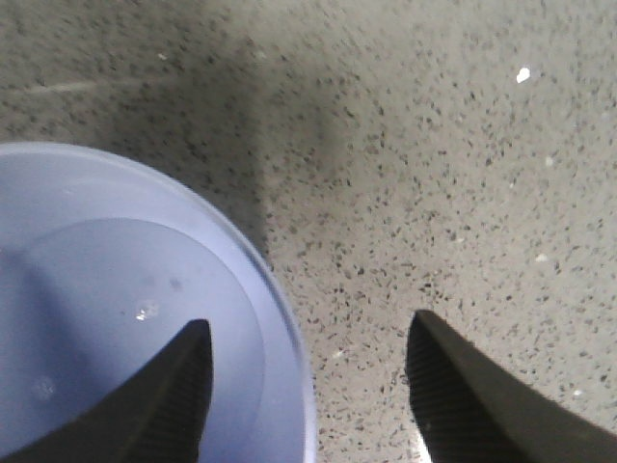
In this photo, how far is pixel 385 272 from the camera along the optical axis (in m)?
0.197

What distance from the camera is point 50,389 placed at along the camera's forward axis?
0.186m

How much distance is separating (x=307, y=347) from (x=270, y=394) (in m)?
0.033

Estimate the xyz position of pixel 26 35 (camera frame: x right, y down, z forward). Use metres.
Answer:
(-0.118, -0.077, 0.196)

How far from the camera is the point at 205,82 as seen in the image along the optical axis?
0.198m

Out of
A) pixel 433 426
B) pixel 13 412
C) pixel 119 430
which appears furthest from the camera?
pixel 13 412

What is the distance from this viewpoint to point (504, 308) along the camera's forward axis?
19.6 centimetres

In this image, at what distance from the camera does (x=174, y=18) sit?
0.199m

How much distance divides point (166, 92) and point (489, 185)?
0.140 metres

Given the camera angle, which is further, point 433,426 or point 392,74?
point 392,74

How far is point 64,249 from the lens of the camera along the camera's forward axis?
182mm

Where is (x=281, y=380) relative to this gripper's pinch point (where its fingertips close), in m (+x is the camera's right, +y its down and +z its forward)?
(-0.010, 0.018, 0.031)

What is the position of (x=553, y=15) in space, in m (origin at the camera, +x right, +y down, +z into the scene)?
(0.101, -0.086, 0.200)

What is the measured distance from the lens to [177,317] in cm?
18.6

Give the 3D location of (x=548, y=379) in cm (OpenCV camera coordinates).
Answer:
(9.7, 6.5, 19.6)

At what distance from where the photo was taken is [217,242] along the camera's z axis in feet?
0.542

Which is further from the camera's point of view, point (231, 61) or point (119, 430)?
point (231, 61)

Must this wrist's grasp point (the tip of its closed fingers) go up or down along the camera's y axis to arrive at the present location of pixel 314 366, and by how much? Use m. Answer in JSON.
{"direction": "down", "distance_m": 0.028}

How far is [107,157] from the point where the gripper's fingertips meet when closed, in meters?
0.074

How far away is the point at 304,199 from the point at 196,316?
0.064m

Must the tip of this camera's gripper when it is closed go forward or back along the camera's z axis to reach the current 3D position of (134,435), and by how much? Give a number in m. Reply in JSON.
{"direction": "back", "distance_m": 0.049}

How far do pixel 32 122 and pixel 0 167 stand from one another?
71 millimetres

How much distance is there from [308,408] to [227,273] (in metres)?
0.074

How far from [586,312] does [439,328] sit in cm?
12.7

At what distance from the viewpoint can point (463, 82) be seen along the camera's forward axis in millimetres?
199

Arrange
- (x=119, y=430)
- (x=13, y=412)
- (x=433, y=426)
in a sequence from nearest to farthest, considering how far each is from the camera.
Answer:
(x=119, y=430)
(x=433, y=426)
(x=13, y=412)
